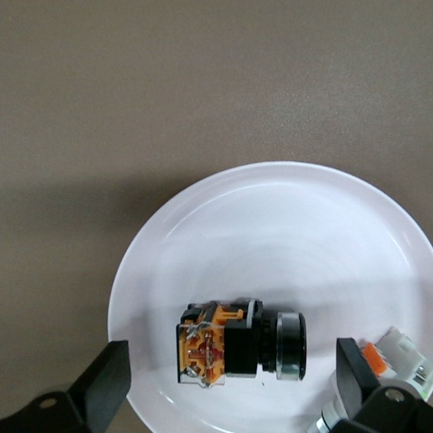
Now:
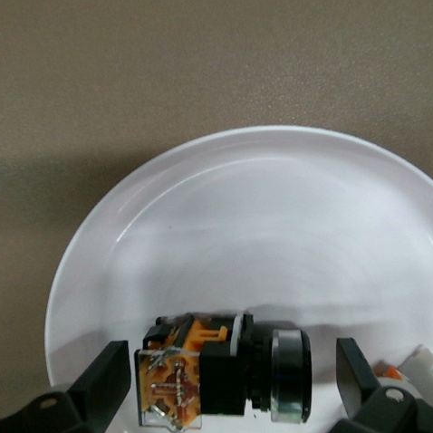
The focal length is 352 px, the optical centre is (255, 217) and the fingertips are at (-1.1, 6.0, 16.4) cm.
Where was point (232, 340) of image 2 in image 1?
[247, 318]
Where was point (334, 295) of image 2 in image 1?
[324, 286]
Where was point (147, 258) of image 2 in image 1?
[182, 258]
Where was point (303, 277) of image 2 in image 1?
[300, 272]
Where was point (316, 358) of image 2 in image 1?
[310, 336]
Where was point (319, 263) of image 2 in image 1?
[312, 261]
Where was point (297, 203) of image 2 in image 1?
[296, 217]
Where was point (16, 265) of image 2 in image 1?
[82, 264]
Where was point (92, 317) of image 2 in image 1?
[142, 303]
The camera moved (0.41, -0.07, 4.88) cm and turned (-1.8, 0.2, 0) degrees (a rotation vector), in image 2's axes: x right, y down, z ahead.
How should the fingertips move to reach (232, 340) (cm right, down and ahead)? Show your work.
Match in image 1: (247, 318)
Lens distortion: small
Corrected for the turn = (247, 318) rotated by (1.8, -0.2, 0) degrees = (246, 306)
Disparity in y = 306 − 340 = -34 px
Pixels from centre = 306 − 217 = 89 px
Depth = (focal length × move down − pixels from centre × move ahead) / disparity = (352 × (-0.07) − 89 × 4.88) / (-34) = (-24.64 − 434.32) / (-34) = -458.96 / (-34) = 13.5 cm
Right of the camera = (x − centre x) × depth / focal length = (232 − 255) × 13.5 / 352 = -0.9 cm
Down from the camera = (y − centre y) × depth / focal length = (340 − 217) × 13.5 / 352 = 4.7 cm
From the fingertips = (right, down, depth) − fingertips = (-0.9, 4.7, 13.5) − (-1.1, 6.0, 16.4) = (0.2, -1.3, -2.9) cm
Would the fingertips close on that exact spot? maybe
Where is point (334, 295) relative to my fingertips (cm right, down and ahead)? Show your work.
Match in image 1: (324, 286)
Lens distortion: small
Corrected for the turn = (324, 286) rotated by (1.8, -0.2, 0) degrees = (322, 275)
Disparity in y = 275 − 295 = -20 px
Pixels from centre = 275 − 217 = 58 px
Depth = (focal length × move down − pixels from centre × move ahead) / disparity = (352 × (-0.07) − 58 × 4.88) / (-20) = (-24.64 − 283.04) / (-20) = -307.68 / (-20) = 15.4 cm
Right of the camera = (x − centre x) × depth / focal length = (334 − 255) × 15.4 / 352 = 3.5 cm
Down from the camera = (y − centre y) × depth / focal length = (295 − 217) × 15.4 / 352 = 3.4 cm
From the fingertips = (right, down, depth) − fingertips = (3.5, 3.4, 15.4) − (-1.1, 6.0, 16.4) = (4.6, -2.6, -1.0) cm
Would the fingertips close on that exact spot? no
